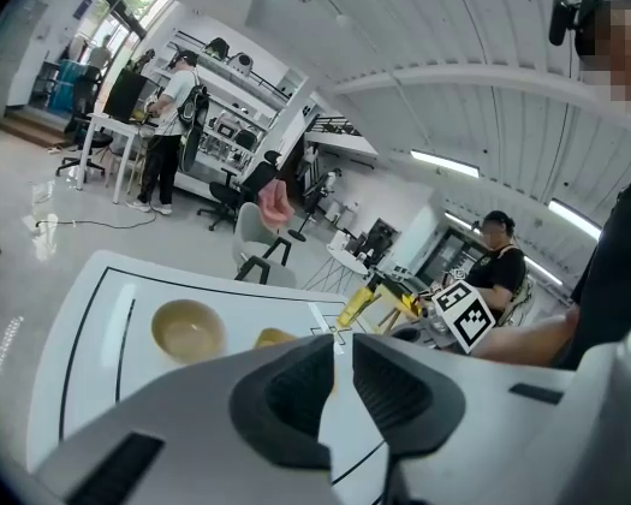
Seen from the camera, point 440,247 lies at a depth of four hundred twenty-nine centimetres.
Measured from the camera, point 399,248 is four hundred twenty-nine centimetres away.
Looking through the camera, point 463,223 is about three hundred sixty-five centimetres away.
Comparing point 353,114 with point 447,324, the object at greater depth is point 353,114.
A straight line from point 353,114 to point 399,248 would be three hundred twenty-eight centimetres long.
